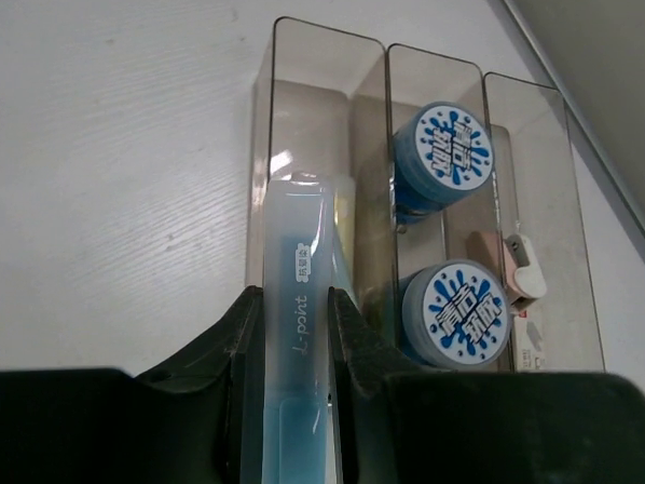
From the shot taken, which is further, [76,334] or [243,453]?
[76,334]

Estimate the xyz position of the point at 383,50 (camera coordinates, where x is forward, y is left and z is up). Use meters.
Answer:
(0.285, -0.041, 0.129)

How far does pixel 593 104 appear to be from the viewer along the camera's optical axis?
45.4 cm

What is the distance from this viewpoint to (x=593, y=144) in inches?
17.98

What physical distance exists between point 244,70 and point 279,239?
217 millimetres

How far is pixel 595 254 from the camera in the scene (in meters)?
0.396

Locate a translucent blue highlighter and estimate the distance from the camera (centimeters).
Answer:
(296, 245), 14.9 centimeters

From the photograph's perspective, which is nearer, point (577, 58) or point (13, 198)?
point (13, 198)

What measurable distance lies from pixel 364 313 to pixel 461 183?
4.12 inches

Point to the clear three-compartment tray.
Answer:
(327, 34)

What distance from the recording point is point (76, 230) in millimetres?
253

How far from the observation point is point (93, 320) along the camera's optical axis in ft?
0.801

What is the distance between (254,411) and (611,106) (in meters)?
0.499

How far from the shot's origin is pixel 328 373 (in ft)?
0.500

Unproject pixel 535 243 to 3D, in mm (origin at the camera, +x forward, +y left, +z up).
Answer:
(350, -177, -1)

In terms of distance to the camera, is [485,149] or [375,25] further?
[375,25]

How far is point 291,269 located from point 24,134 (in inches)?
8.55

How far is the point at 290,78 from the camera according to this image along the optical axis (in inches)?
12.76

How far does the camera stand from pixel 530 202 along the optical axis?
1.202ft
